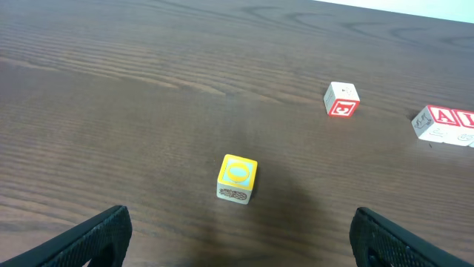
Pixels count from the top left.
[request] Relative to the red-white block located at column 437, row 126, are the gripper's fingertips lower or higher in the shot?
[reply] lower
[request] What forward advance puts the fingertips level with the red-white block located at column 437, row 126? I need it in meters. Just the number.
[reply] 0.180
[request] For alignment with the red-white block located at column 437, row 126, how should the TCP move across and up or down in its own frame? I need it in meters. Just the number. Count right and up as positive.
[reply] 0.229, -0.041
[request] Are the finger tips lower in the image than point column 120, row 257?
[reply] no
